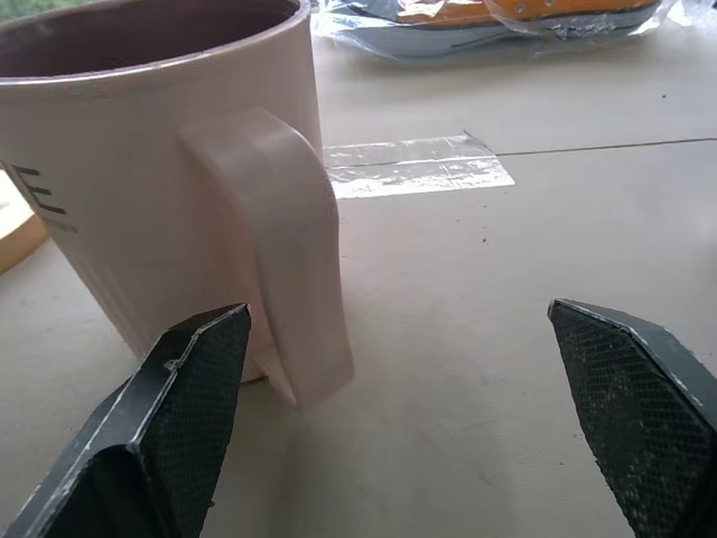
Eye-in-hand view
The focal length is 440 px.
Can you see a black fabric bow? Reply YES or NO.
NO
How far is the point at (610, 229) from me, looking through this camera? Measure in centimeters. A rough figure will do. Number only.
19
Quick one: depth of the handle at (286, 248)? Measure in centimeters. A rough figure will do. Number only. Answer "NOT_FOUND" if you can't see it.
9
